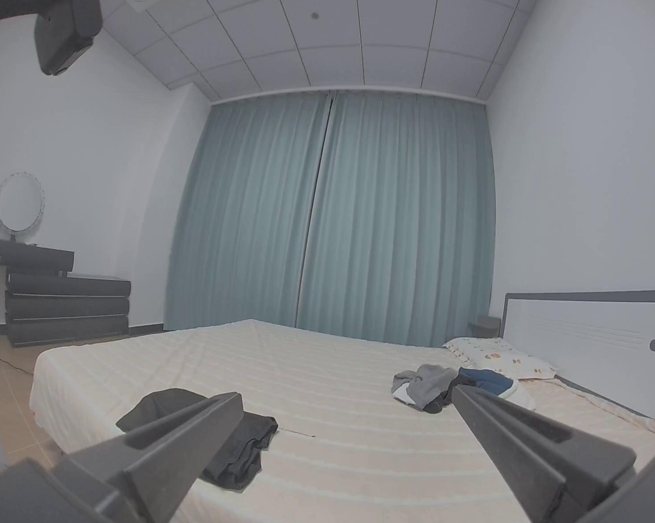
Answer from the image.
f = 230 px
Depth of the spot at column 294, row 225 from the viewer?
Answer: The spot at column 294, row 225 sits about 2.121 m away.
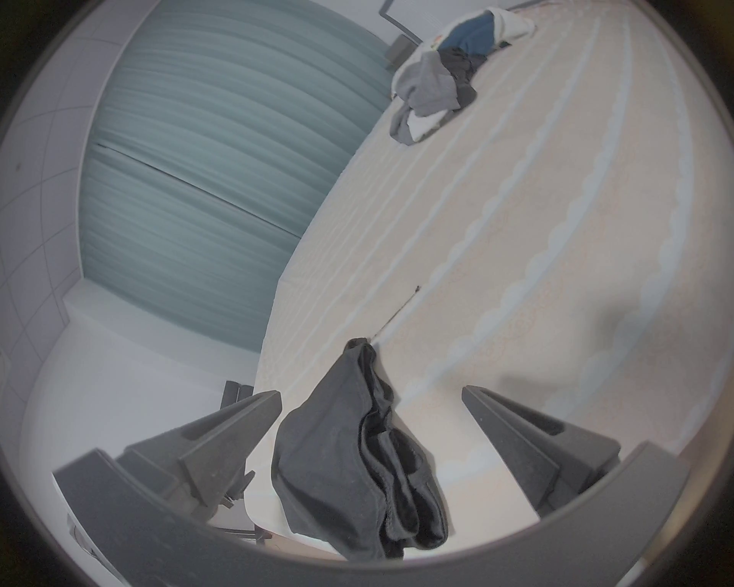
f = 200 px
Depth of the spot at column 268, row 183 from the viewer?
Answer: The spot at column 268, row 183 sits about 1.289 m away.
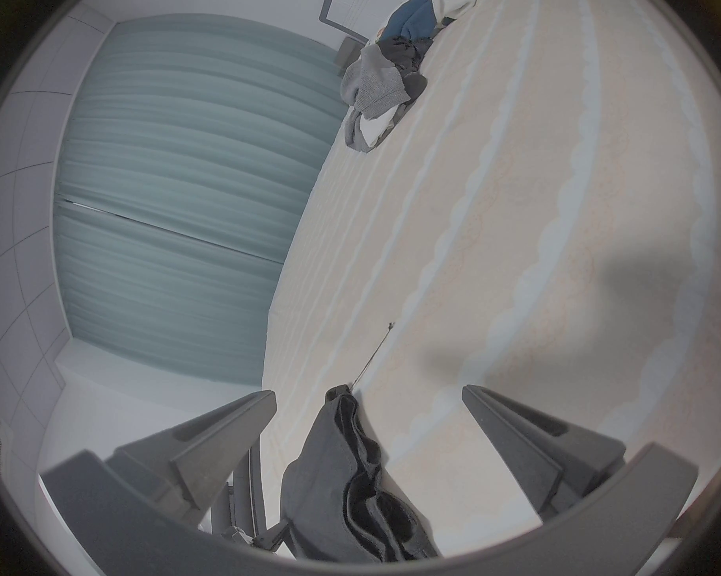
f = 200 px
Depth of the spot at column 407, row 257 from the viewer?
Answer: The spot at column 407, row 257 sits about 0.189 m away.
